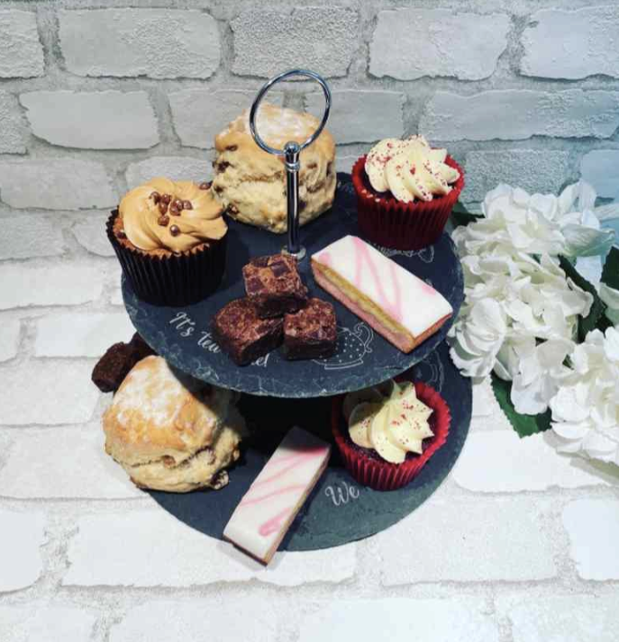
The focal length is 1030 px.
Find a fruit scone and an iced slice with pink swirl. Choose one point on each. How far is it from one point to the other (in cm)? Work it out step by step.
Fruit scone: pixel (267, 170), depth ≈ 65.1 cm
Iced slice with pink swirl: pixel (277, 493), depth ≈ 66.0 cm
Offset in the image plane ≈ 20.7 cm
Depth offset = 66.0 - 65.1 = 0.9 cm
Total distance = √(offset in the image plane² + depth offset²) = √(20.7² + 0.9²) = 20.7 cm
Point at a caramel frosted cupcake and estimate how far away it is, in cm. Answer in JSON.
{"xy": [170, 240], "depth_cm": 61.4}
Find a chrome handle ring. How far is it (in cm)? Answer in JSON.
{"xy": [264, 93], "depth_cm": 58.7}
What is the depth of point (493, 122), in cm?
76.9
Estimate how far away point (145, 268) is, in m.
0.618
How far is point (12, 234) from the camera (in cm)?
85.4
